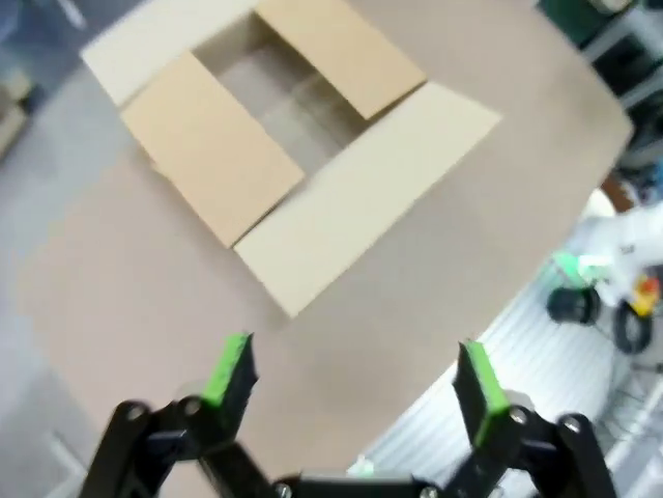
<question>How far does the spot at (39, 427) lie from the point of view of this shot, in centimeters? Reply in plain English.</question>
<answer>The spot at (39, 427) sits about 120.5 centimeters away.</answer>
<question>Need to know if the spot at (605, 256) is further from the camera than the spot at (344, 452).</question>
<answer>Yes</answer>
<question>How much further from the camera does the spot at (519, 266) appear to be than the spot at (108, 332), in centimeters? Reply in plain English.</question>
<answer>Looks like 8.2 centimeters.</answer>
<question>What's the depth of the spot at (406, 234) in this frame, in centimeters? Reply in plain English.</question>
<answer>56.4 centimeters, roughly.</answer>
